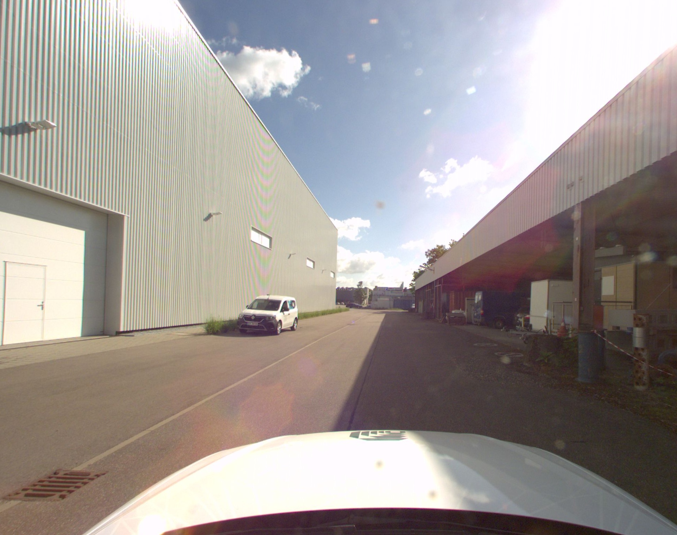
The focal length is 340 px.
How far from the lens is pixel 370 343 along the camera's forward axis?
42.1ft

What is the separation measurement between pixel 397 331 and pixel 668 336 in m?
12.5

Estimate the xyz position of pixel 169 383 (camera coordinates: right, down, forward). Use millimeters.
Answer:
(-3130, 2178, 6597)

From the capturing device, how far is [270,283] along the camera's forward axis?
28701 millimetres

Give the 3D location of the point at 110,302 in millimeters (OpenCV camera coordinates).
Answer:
(-8279, 1347, 13408)

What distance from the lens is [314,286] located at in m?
44.8

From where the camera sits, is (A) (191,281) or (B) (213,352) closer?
(B) (213,352)

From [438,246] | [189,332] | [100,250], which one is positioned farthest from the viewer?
[438,246]

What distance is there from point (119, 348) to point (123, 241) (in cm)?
472

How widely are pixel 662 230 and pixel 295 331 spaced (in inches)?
699

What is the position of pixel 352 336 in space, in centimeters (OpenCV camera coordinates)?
(74, 321, 1584)

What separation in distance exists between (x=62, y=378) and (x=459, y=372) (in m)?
7.92

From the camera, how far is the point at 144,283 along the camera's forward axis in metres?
14.6

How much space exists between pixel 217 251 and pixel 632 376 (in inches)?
761

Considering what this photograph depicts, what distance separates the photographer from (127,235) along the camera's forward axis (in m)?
13.8

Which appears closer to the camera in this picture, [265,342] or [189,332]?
[265,342]

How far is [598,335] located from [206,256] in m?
17.9

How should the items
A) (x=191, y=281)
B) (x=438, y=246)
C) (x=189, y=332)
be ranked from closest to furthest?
(x=189, y=332)
(x=191, y=281)
(x=438, y=246)

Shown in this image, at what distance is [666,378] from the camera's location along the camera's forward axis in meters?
5.03

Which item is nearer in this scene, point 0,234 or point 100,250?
point 0,234

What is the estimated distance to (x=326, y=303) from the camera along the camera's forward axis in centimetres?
5242

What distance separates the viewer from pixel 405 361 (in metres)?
8.74

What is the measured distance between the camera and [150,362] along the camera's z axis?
8592 millimetres
